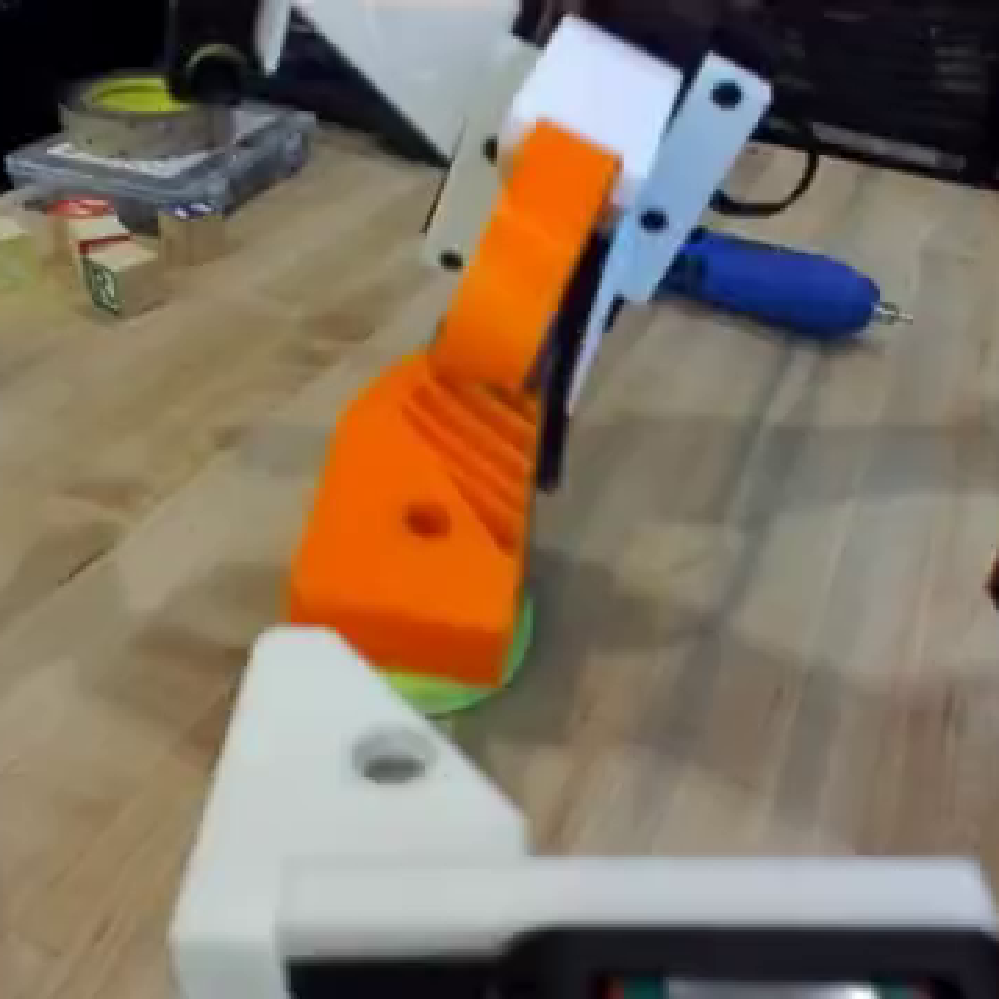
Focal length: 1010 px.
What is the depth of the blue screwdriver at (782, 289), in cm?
58.6
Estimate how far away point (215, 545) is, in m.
0.425
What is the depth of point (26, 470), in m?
0.456
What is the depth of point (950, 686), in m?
0.394
